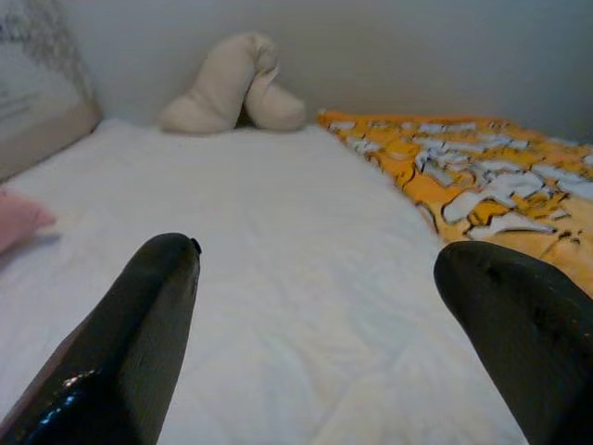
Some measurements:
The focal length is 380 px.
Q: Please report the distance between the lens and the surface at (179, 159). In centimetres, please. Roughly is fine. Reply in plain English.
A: 90 centimeters, roughly.
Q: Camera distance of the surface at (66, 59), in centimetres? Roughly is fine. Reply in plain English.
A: Close to 113 centimeters.
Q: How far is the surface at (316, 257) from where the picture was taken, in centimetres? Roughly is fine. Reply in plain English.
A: Around 52 centimeters.
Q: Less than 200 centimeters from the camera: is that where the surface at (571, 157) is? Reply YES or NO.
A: YES
